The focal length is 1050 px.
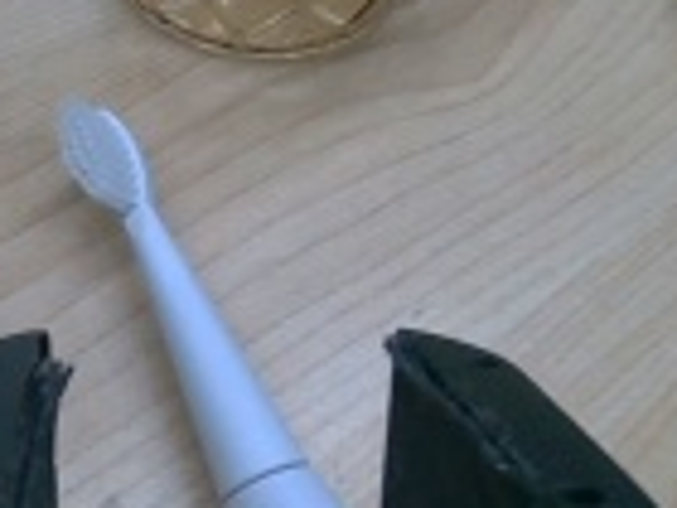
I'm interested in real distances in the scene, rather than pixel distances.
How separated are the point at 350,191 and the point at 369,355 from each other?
0.123ft

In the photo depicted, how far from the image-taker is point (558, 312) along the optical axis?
21.7 cm

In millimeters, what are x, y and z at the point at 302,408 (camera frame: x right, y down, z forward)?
(-7, 28, 193)

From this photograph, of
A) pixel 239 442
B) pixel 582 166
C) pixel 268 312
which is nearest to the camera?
pixel 239 442

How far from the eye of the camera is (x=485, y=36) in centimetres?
25.3

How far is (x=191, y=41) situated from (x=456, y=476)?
0.161 meters

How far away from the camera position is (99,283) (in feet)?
0.646

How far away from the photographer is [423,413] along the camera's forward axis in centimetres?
9.6

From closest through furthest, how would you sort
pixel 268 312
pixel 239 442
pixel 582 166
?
1. pixel 239 442
2. pixel 268 312
3. pixel 582 166

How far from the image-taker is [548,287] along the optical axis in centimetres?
22.0

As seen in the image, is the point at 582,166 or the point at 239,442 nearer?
the point at 239,442

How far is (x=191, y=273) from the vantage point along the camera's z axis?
0.194m

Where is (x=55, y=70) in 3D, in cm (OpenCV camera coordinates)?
(-6.1, -4.0, 22.2)

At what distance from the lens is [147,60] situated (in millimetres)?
229

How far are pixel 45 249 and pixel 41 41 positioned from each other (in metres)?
0.054

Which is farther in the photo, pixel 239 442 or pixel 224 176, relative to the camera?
pixel 224 176

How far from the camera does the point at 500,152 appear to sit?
0.773 ft

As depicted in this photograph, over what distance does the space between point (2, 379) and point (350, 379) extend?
11.5 centimetres

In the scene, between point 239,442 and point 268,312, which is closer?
point 239,442

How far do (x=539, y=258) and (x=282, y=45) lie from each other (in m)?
0.069

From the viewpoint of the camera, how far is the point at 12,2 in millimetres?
230

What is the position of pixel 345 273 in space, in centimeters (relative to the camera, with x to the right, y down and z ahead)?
(0.1, 0.4, 21.1)

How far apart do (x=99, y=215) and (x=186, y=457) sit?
0.053 m
